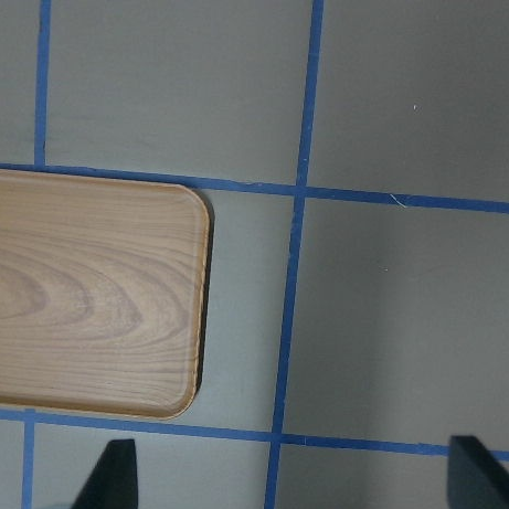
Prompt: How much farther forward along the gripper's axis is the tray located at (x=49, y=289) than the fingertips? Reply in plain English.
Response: Moving straight along its axis, the tool tip reaches the level of the tray located at (x=49, y=289) after 32.8 centimetres.

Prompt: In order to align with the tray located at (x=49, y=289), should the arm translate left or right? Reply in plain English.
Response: Measured against the claw, the tray located at (x=49, y=289) lies left.

